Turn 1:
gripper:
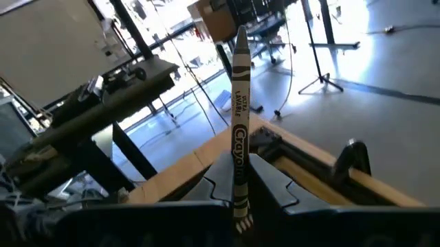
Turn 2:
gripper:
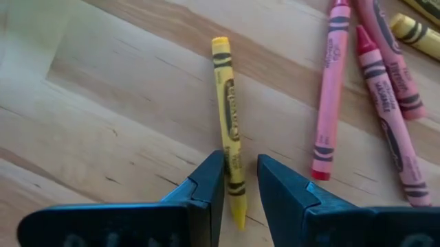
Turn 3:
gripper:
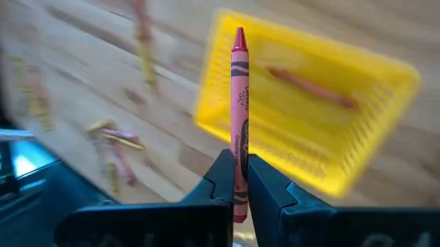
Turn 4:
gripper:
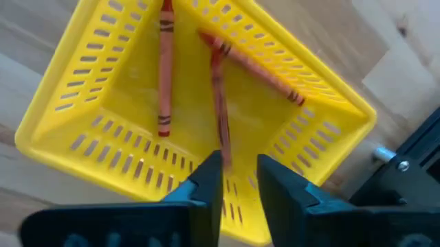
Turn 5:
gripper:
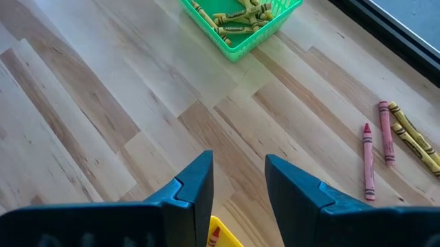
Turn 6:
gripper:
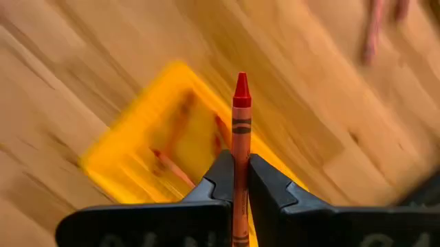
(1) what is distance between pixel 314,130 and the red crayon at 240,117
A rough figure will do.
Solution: 17 centimetres
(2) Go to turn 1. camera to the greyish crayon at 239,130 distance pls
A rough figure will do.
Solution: 10 centimetres
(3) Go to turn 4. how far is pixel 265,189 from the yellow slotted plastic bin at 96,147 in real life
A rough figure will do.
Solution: 10 centimetres
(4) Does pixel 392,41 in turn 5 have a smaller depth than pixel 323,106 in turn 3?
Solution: no
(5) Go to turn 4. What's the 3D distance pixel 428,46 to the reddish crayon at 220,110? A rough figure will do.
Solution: 18 centimetres
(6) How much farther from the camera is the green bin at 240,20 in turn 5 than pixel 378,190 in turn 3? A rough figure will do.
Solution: 8 centimetres
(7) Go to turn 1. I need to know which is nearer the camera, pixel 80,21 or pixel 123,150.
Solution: pixel 123,150
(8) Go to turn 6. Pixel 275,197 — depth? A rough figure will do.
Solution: 7 centimetres
